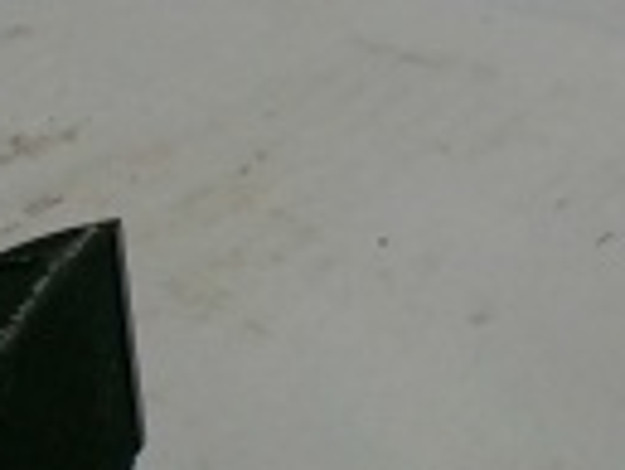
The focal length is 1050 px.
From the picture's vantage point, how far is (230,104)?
272 mm

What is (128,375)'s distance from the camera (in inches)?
4.14

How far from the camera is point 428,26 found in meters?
0.29

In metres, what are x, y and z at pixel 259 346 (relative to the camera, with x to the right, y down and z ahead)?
(-0.009, 0.020, 0.195)

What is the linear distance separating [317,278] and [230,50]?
0.357 ft

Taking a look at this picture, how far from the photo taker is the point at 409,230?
21.6 centimetres

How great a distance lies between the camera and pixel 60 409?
0.09 m

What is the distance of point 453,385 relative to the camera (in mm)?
178

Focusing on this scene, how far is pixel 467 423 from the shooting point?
17.1cm

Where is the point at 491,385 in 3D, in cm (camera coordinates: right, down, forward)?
(3.1, 2.6, 17.7)

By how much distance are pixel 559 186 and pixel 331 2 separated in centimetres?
12.0

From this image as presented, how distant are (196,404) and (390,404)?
34 millimetres

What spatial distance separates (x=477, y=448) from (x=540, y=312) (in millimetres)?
33

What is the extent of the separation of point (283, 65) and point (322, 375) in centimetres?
12.1

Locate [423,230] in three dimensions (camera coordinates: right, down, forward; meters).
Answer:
(0.023, -0.001, 0.215)

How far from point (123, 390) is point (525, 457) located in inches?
3.19

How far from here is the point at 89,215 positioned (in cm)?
24.0

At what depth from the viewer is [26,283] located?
89mm
